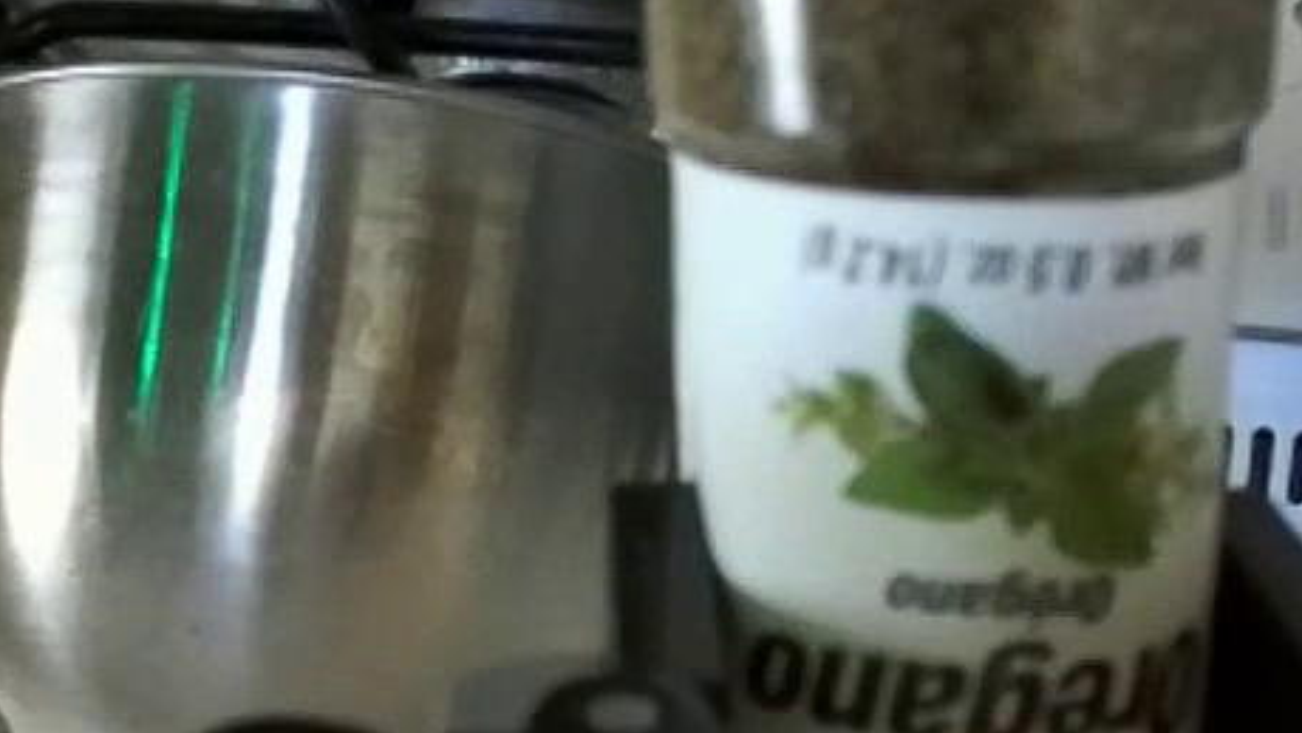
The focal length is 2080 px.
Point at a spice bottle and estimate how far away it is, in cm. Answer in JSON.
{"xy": [955, 15], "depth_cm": 12.7}
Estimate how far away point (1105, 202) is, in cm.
13.0
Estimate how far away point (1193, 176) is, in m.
0.13
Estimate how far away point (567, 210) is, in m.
0.38
